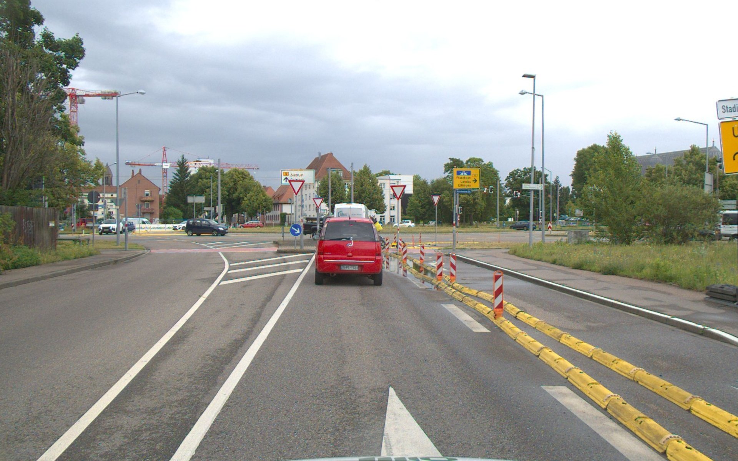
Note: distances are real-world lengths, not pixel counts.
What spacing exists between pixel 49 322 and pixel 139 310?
1.56 meters

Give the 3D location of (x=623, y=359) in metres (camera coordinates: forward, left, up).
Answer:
(6.67, -2.67, -1.36)

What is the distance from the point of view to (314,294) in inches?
504

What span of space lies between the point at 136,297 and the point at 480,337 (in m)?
7.80

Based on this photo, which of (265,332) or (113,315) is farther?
(113,315)

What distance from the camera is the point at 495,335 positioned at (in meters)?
8.81

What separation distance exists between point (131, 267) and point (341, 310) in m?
14.5

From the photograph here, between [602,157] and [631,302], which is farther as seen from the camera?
[602,157]

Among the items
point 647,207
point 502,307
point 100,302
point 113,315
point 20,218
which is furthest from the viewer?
point 647,207

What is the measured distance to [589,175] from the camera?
34.2 metres

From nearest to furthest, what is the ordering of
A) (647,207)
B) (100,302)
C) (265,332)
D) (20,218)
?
(265,332), (100,302), (20,218), (647,207)

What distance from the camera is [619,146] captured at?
3407 cm

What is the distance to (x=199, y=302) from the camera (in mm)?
11853

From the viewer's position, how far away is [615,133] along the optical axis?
3449cm

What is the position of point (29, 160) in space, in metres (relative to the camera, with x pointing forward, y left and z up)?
(24.90, 13.89, 2.55)

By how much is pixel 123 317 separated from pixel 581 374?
7.39 metres

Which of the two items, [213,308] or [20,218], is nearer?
[213,308]

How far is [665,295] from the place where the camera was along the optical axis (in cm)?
1234

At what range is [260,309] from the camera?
10751 millimetres

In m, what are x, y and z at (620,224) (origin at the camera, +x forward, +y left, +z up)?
(32.46, -12.84, 0.09)

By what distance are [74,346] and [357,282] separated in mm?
8392

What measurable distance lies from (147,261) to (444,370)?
73.6ft

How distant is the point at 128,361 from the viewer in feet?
22.7
